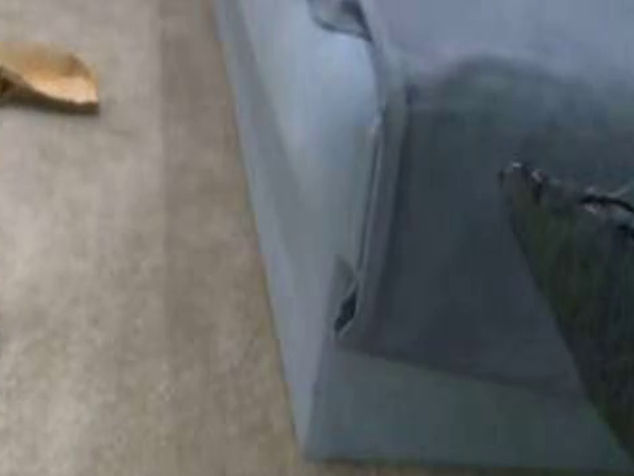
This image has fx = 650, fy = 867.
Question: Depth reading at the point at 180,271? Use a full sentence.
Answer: Along the camera's viewing axis, the point at 180,271 is 29.7 inches out.

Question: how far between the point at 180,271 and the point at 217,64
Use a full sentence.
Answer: The straight-line distance between the point at 180,271 and the point at 217,64 is 20.8 inches.

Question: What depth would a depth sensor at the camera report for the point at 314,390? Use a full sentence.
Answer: The point at 314,390 has a depth from the camera of 22.3 inches.

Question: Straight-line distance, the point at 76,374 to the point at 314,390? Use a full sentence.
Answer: In the real scene, the point at 76,374 and the point at 314,390 are separated by 9.2 inches, point to point.

